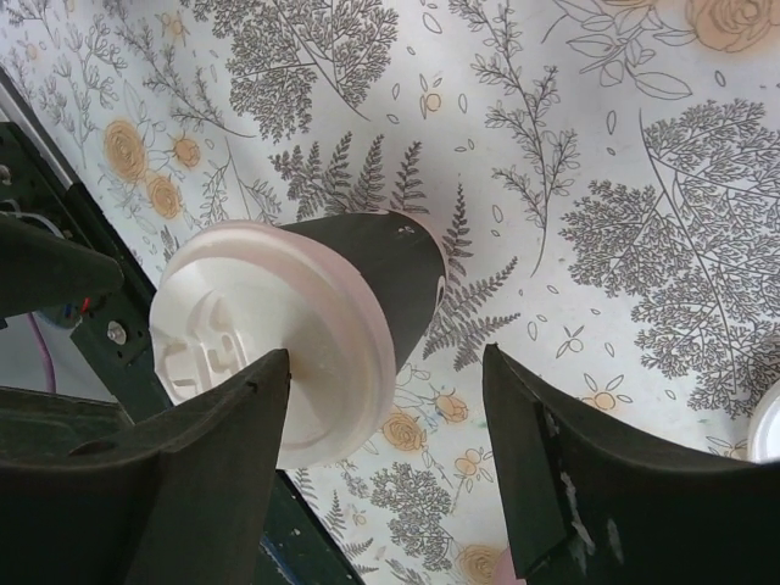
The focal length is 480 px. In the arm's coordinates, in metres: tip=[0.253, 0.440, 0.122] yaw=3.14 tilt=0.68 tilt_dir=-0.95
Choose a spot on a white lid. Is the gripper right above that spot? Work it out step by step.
White lid: at (250, 289)
Spot straight below the gripper: (385, 359)
Error right in the image ≈ -0.037 m
Error up in the image ≈ 0.022 m
Image right, in the arm's axes = (cos(yaw), sin(yaw)) = (cos(3.14), sin(3.14)) = (-1.000, 0.002)
Image up, in the arm's axes = (-sin(yaw), cos(yaw)) = (-0.002, -1.000)
Move = error right * image right + error up * image up = -0.037 * (-1.000, 0.002) + 0.022 * (-0.002, -1.000) = (0.037, -0.022) m
Goal = tip + move = (0.253, 0.440) + (0.037, -0.022) = (0.290, 0.418) m
Distance to move = sqrt(0.037^2 + (-0.022)^2) = 0.043 m
Lined up (within 0.02 m)? 0.043 >= 0.02, so no
